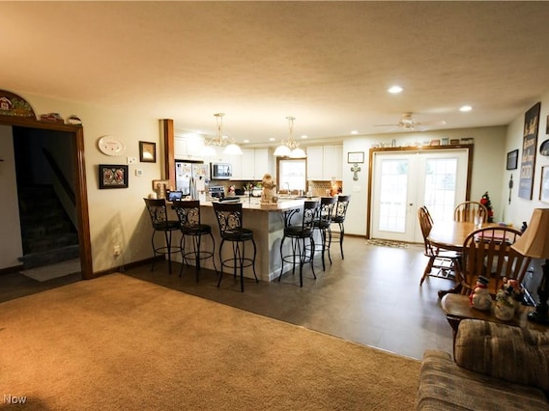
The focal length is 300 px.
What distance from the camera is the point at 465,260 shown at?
2.77m

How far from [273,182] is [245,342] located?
2.28 meters

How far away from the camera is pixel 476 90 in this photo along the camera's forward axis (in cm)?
317

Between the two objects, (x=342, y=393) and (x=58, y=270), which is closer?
(x=342, y=393)

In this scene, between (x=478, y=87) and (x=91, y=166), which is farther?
(x=91, y=166)

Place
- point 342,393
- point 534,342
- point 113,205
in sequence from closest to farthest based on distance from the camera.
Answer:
point 534,342
point 342,393
point 113,205

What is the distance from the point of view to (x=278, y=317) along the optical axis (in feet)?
9.92

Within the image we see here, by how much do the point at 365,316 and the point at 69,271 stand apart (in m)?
4.38

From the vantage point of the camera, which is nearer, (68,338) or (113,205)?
(68,338)

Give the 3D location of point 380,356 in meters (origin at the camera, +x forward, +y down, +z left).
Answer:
(2.34, 1.20, -0.84)

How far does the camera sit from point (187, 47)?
222 cm

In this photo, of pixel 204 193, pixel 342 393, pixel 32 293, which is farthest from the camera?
pixel 204 193

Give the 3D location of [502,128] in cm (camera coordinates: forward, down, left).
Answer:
(534, -140, -417)

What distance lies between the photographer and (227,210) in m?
3.69

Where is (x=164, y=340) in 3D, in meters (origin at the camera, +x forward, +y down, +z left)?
(2.63, 1.18, 0.96)

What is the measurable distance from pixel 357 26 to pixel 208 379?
2.57 metres

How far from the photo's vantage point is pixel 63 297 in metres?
3.60

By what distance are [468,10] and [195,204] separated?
3.31 meters

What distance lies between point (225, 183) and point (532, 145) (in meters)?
6.61

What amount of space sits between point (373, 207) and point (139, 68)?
5460mm

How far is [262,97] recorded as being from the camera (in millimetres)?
3546

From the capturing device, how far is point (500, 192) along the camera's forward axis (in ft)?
17.7

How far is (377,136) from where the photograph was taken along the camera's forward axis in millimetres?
6496
